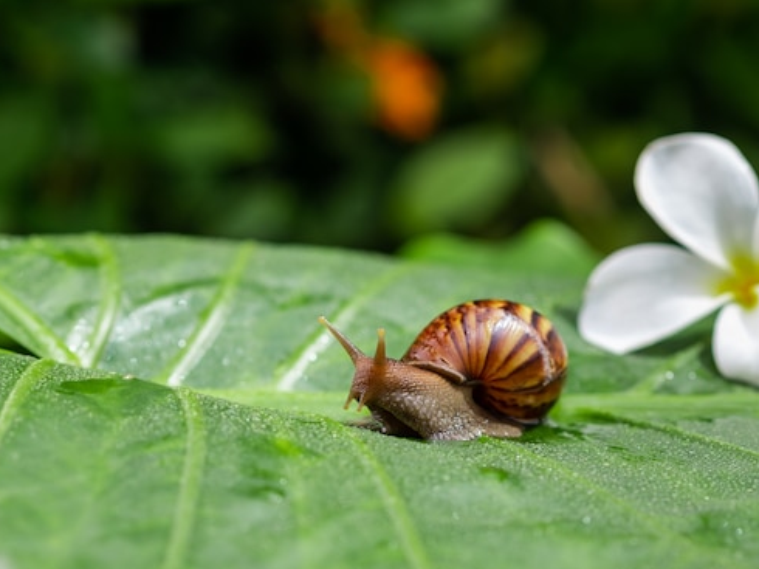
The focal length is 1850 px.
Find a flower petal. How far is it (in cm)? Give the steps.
Position in the image: (646, 296)
Edges: (578, 321), (717, 270)
Apparent size = √((717 - 578)² + (321 - 270)²) = 148 px
Actual size ≈ 3.3 cm
Distance = focal length · actual size / apparent size = 1850 · 3.3 / 148 = 41.2 cm
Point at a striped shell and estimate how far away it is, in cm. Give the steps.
Position in the image: (496, 355)
Edges: (423, 329), (563, 382)
Apparent size = √((563 - 423)² + (382 - 329)²) = 150 px
Actual size ≈ 3.0 cm
Distance = focal length · actual size / apparent size = 1850 · 3.0 / 150 = 37.0 cm
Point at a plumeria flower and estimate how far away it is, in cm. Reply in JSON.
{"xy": [747, 270], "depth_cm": 41.1}
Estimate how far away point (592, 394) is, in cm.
38.4
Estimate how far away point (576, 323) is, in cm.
40.5
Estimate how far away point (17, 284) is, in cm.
37.6
